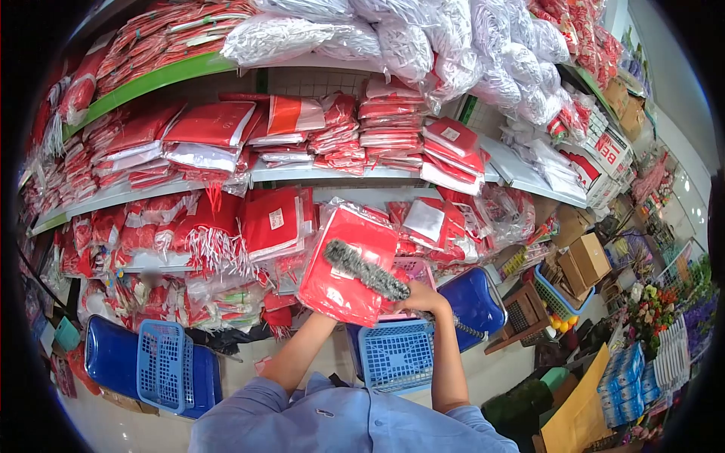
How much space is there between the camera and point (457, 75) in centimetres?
35.6

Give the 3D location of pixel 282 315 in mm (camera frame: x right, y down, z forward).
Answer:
(-513, 497, 1193)

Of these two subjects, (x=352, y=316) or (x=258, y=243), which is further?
(x=258, y=243)

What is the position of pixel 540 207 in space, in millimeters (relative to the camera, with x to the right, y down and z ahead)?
(1218, -152, 1349)

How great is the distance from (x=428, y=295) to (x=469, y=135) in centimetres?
60.3

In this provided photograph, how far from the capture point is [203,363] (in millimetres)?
729

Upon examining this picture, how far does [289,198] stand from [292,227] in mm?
128

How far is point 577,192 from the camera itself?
952 millimetres

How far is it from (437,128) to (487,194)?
698mm

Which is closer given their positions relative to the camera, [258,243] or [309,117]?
[309,117]

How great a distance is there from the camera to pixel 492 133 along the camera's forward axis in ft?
3.561

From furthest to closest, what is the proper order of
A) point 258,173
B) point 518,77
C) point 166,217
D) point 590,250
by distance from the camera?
point 590,250, point 166,217, point 258,173, point 518,77

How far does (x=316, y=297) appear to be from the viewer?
0.438 meters

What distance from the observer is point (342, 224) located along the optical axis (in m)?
0.534

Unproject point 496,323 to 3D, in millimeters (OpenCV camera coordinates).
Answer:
(540, 411, 844)

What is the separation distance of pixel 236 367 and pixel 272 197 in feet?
3.615

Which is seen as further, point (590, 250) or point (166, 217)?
point (590, 250)

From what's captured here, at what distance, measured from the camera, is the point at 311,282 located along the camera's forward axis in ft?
1.475

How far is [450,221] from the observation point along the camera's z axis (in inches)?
40.15

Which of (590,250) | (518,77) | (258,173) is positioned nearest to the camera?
(518,77)

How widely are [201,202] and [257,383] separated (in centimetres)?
76.1

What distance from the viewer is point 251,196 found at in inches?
33.88

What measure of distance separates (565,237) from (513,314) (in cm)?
93.5
